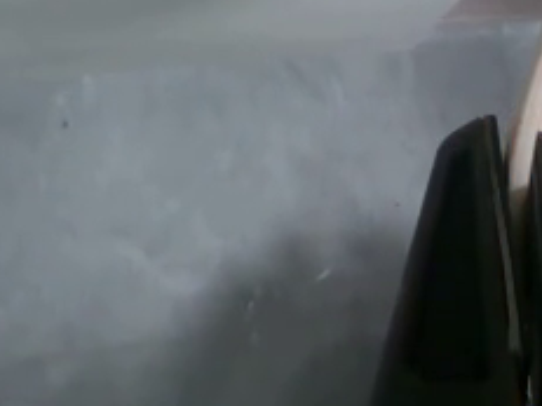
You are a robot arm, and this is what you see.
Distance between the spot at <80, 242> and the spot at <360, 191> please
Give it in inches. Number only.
10
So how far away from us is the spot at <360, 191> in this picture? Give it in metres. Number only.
0.74
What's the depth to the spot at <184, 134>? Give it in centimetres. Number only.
73
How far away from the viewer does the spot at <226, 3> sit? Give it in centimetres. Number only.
45
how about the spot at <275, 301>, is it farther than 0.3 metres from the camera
yep
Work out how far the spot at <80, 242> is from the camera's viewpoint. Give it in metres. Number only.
0.72
